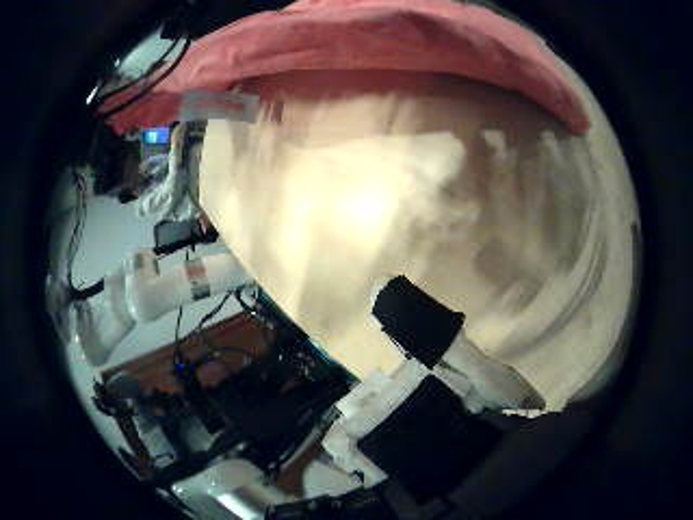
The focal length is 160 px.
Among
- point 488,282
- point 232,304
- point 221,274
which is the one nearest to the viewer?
point 488,282

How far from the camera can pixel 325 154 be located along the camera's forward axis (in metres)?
0.153

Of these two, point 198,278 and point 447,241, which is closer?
point 447,241

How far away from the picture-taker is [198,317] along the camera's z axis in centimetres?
121.8

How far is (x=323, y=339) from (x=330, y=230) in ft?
0.511

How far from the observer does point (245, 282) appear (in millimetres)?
379

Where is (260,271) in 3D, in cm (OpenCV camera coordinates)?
(-14.8, 3.0, 28.2)

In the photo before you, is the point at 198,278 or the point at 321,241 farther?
the point at 198,278

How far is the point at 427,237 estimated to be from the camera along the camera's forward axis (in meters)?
0.118

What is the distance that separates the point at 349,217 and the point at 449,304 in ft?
0.388

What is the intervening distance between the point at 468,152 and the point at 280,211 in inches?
8.56

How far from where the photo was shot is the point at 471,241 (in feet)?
0.328

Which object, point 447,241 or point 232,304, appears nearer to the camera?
point 447,241

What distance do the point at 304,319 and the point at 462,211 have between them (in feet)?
0.778

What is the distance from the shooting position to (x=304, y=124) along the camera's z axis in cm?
15.9

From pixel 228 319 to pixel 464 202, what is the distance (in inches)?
74.06

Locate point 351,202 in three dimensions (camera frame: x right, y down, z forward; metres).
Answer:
(0.010, -0.050, 0.149)

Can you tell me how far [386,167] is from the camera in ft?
0.405

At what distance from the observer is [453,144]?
0.089 metres

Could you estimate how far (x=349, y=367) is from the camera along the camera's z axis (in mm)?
203

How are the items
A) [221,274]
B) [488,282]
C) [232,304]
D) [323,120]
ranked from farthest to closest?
[232,304] → [221,274] → [323,120] → [488,282]

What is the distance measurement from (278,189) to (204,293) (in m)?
0.299

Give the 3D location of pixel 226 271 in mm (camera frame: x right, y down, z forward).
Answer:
(-270, 38, 334)
